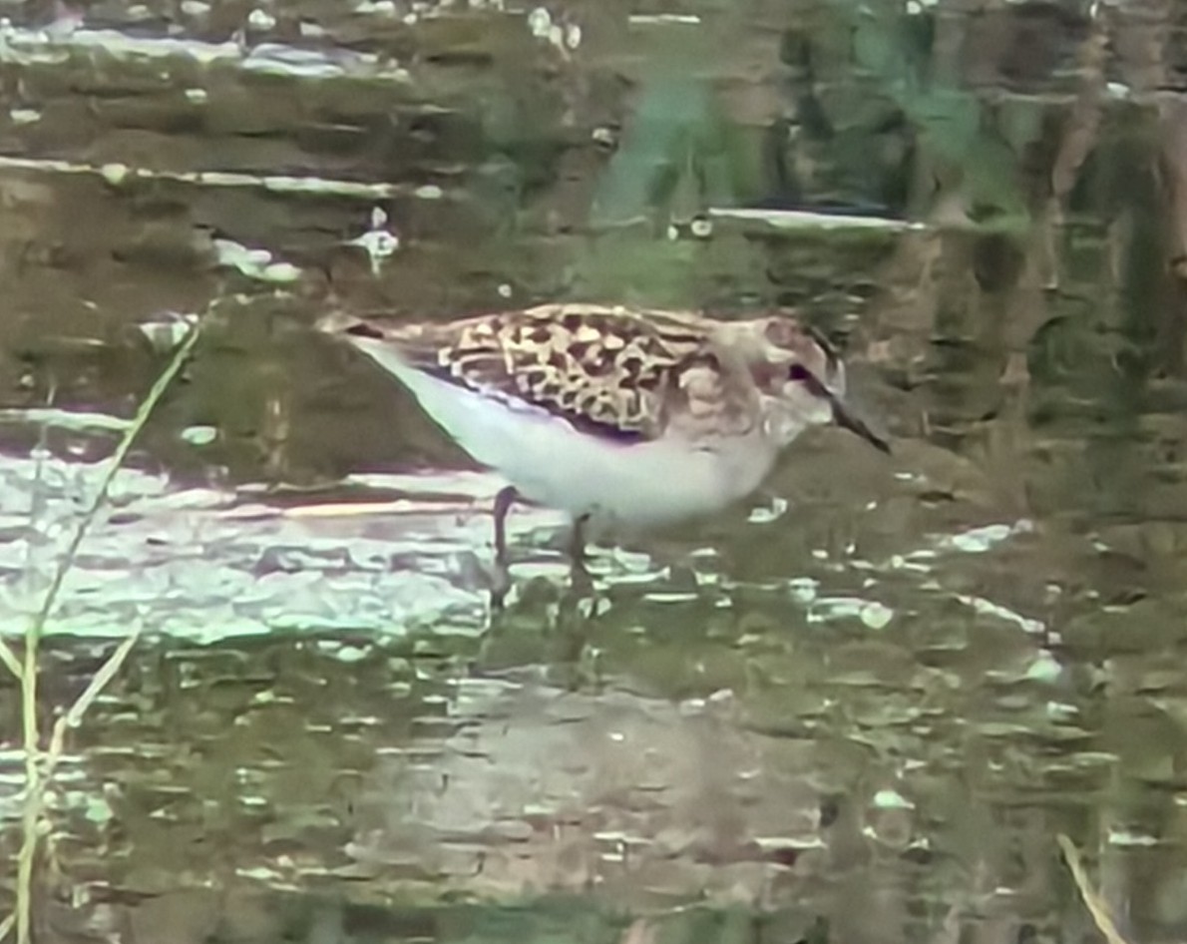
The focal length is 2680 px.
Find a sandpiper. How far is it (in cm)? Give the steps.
Position in the image: (612, 404)
Opposite edges: (323, 328), (888, 447)
Size in pixels = √((888 − 323)² + (447 − 328)²) = 577 px
Real size ≈ 13.2 cm
Depth = focal length × real size ÷ size in pixels = 2680 × 13.2 ÷ 577 = 61.3 cm
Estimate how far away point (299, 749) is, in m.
0.62
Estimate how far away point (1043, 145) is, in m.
0.62
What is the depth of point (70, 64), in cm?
61.2
